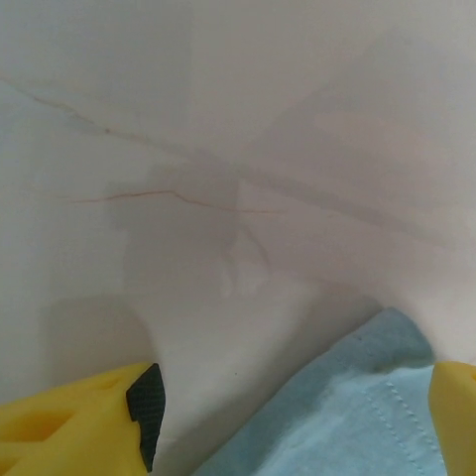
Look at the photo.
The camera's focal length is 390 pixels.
- Is the robot's tool lined up with the blue cloth located at (351, 416), allowing 1 cm of error?
A) Yes B) No
- B) No
- Forward gap along the gripper's axis between gripper tips and the blue cloth located at (351, 416)?
- 0.8 cm
